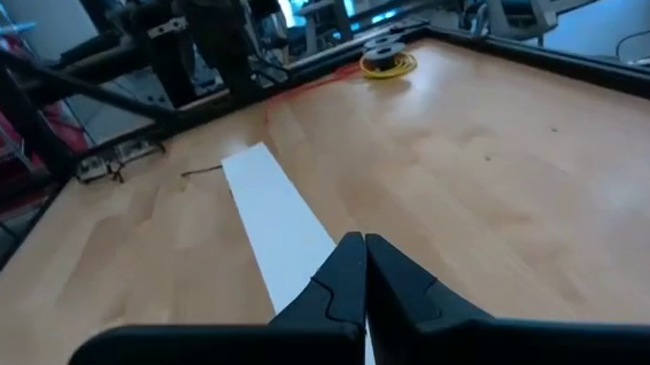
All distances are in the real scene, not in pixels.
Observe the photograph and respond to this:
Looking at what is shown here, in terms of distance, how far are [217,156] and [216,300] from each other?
11.76 inches

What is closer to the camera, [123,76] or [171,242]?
[171,242]

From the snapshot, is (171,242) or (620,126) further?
(171,242)

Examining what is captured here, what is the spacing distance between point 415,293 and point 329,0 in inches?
94.22

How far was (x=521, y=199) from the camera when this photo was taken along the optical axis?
305mm

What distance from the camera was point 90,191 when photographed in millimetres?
619

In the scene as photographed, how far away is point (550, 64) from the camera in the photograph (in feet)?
1.55

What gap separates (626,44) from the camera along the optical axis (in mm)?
2306

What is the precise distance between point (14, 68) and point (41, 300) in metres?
0.44

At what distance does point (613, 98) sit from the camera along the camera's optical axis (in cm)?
38.2

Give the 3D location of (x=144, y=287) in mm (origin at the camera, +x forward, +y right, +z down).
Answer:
(363, -177, 103)

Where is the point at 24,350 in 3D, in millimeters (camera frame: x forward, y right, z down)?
(338, -276, 155)

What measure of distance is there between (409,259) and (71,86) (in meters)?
0.77

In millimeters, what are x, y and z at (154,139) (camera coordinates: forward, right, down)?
(698, -320, -80)

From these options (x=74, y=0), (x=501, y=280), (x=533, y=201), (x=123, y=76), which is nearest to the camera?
(x=501, y=280)

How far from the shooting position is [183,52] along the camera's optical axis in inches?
20.10

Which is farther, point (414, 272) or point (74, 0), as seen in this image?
point (74, 0)

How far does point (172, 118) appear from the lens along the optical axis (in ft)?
2.31

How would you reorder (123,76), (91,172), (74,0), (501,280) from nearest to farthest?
(501,280) → (91,172) → (123,76) → (74,0)

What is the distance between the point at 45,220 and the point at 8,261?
0.09 m

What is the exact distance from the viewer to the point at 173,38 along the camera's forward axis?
0.49 meters

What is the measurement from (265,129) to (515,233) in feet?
1.40

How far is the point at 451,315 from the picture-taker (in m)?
0.06
